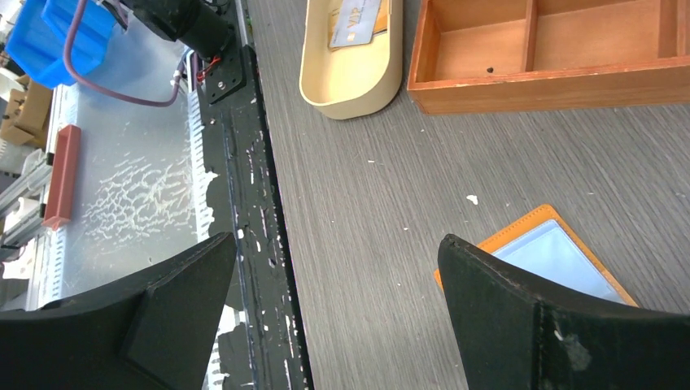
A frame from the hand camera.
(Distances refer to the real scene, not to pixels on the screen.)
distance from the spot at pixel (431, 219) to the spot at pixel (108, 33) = 80.6 cm
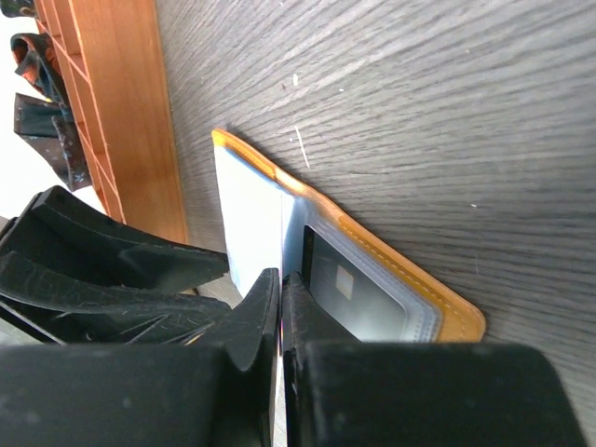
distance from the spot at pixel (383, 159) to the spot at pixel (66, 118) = 40.7 cm
